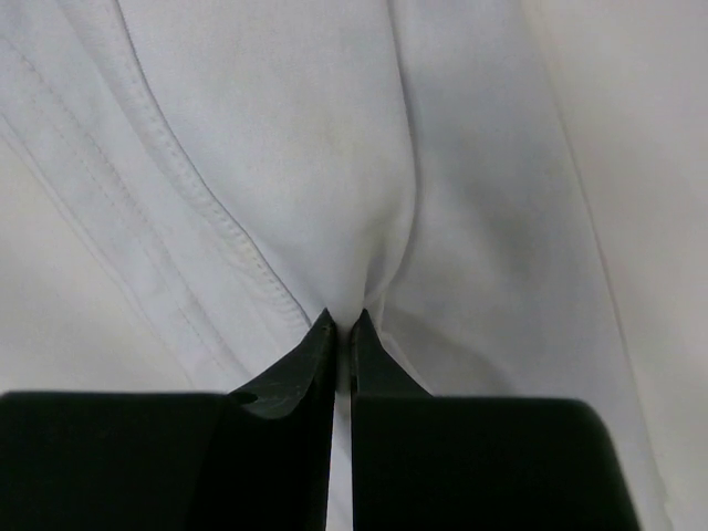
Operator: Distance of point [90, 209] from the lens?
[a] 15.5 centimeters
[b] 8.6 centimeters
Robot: a
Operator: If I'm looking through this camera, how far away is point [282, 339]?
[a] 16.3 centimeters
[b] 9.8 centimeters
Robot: a
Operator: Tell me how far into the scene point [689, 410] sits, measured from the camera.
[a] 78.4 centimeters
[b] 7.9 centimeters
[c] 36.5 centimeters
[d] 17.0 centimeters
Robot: d
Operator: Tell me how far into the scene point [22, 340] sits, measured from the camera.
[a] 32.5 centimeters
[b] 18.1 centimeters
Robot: b
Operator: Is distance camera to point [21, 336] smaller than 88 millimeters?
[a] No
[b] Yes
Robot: a
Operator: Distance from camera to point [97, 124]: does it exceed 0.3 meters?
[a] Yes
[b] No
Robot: b
